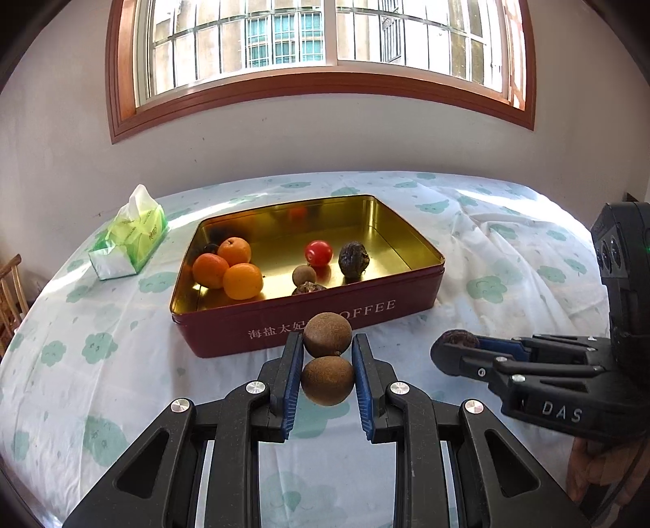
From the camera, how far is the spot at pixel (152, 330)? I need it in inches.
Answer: 8.1 in.
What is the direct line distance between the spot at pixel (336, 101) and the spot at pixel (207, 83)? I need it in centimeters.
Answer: 42.3 cm.
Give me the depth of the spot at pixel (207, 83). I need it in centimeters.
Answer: 54.9 cm.
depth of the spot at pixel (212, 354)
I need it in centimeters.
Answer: 18.5 cm.
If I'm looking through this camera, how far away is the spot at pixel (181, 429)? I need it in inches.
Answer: 2.1 in.
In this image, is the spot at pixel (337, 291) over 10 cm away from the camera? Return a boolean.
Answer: True
